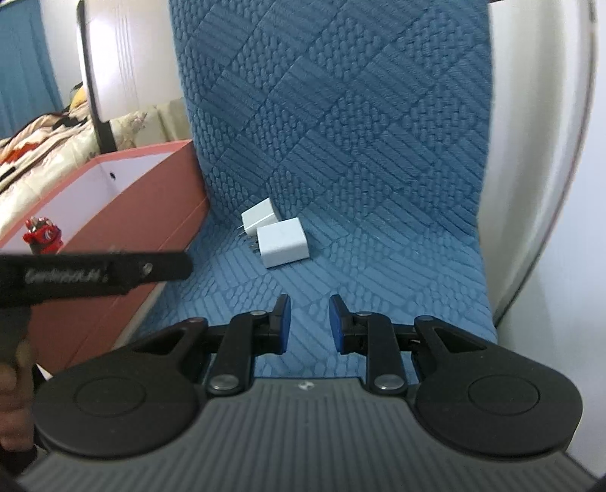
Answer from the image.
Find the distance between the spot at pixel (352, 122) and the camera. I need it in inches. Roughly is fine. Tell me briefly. About 11 inches.
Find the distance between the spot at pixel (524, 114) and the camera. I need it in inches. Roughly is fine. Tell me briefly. About 12 inches.
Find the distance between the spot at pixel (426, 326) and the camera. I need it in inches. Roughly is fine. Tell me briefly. About 3 inches.
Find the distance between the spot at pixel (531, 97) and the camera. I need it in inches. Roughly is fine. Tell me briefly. About 11 inches.
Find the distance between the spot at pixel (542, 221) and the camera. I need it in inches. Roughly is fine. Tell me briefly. About 11 inches.
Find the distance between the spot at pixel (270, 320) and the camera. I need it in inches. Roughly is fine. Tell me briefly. About 4 inches.
